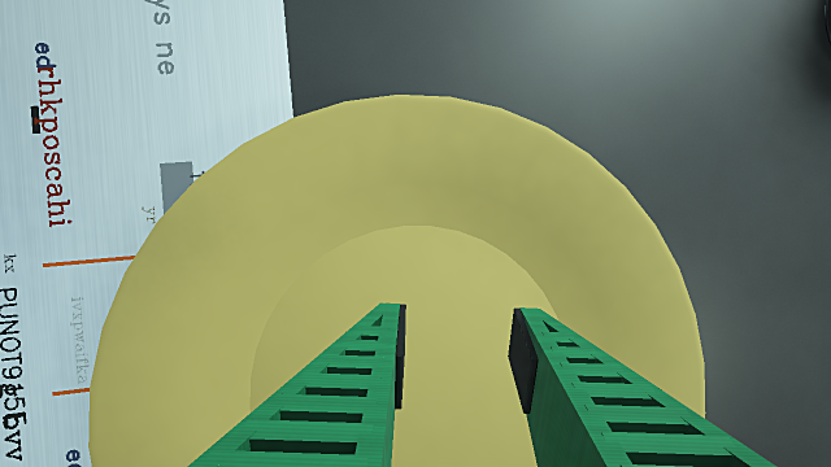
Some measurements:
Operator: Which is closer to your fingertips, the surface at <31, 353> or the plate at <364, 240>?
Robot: plate
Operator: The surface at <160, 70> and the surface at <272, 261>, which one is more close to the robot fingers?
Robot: surface at <272, 261>
